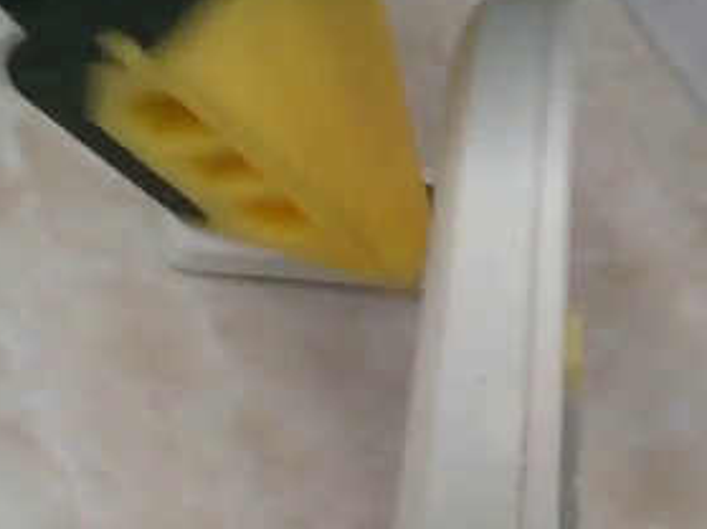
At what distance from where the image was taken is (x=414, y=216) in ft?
0.516

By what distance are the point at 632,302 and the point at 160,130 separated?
360 mm

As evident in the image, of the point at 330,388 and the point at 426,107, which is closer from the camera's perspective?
the point at 330,388

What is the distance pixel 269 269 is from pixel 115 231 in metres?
0.055

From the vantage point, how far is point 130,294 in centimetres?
33.7

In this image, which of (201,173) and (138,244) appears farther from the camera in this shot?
(138,244)

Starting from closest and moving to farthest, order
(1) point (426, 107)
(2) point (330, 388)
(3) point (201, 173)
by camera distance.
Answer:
(3) point (201, 173), (2) point (330, 388), (1) point (426, 107)

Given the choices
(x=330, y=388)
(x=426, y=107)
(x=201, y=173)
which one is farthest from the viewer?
(x=426, y=107)

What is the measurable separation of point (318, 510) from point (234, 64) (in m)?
0.216

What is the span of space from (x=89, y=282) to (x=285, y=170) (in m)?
0.214

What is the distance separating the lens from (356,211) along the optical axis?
0.144 m

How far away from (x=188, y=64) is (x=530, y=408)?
0.058 m

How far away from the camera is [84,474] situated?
0.289m

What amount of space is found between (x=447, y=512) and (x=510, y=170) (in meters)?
0.038

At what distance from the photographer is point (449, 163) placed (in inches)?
4.22

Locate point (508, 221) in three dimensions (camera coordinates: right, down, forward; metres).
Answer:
(0.015, -0.004, 0.100)

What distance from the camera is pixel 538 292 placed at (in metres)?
0.095

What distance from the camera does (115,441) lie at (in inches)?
11.81

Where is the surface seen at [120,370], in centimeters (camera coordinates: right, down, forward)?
(-7.3, 3.4, 31.7)

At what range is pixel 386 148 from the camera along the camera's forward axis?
0.501 feet

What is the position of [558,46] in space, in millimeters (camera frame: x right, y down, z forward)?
(23, -24, 114)

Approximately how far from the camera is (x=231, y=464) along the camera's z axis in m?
0.313
